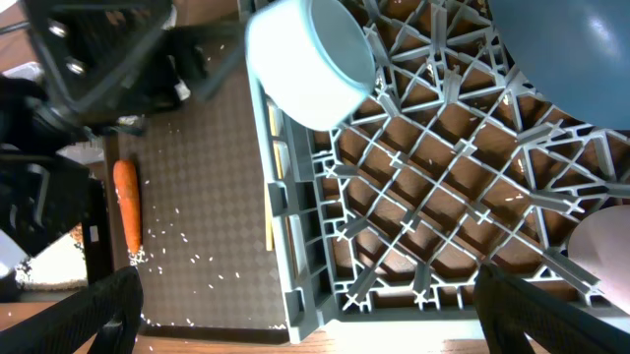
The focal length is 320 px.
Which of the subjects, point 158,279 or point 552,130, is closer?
point 552,130

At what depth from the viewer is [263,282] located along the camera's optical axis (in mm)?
390

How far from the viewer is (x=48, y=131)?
24.3 cm

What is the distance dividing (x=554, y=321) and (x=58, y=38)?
24.4 centimetres

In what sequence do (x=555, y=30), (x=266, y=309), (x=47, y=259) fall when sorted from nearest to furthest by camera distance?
(x=555, y=30), (x=266, y=309), (x=47, y=259)

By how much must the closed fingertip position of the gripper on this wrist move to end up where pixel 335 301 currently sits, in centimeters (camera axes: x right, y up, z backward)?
(2.5, -10.0, -24.5)

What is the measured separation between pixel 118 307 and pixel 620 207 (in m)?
0.33

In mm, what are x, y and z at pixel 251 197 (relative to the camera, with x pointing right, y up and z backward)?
(-75, -27, -396)

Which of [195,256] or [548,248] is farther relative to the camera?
[195,256]

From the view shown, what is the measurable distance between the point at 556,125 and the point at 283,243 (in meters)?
0.24

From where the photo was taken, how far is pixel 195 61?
0.912 feet

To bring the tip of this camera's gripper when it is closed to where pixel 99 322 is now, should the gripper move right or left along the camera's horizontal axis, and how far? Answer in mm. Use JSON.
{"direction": "left", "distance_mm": 47}

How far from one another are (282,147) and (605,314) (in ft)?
0.99

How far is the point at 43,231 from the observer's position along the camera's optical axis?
0.25 meters

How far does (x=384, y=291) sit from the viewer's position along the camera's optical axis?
13.14 inches

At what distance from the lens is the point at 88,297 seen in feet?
0.23

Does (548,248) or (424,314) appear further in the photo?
(424,314)

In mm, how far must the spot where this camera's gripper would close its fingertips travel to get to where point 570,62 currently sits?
188

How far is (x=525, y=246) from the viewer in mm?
285

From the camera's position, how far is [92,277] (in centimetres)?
45.7

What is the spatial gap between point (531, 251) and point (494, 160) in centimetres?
8.7

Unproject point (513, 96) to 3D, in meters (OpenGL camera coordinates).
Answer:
(0.180, 0.070, -0.283)

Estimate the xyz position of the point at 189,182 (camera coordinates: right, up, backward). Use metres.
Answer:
(-0.166, -0.010, -0.432)

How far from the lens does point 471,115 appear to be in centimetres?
30.4

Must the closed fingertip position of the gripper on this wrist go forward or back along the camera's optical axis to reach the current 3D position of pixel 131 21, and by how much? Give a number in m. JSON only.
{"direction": "forward", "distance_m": 0.089}

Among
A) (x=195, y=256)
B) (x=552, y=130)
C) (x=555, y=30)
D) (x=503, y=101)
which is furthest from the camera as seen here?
(x=195, y=256)

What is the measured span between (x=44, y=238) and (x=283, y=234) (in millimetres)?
193
